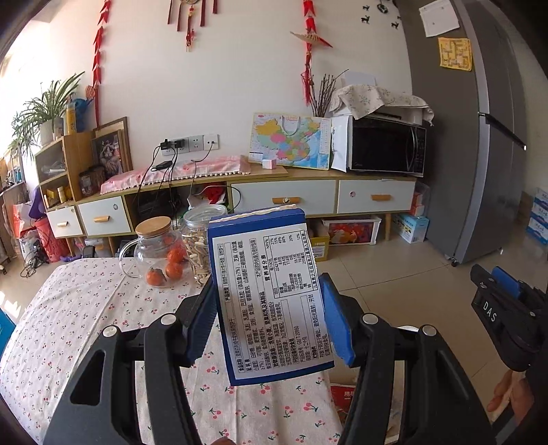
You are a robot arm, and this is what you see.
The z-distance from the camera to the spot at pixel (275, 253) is 113 millimeters.
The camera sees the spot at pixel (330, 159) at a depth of 1010 millimeters.
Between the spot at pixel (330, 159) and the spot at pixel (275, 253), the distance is 1012 millimeters.
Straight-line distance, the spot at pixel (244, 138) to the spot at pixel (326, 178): 497 millimeters.
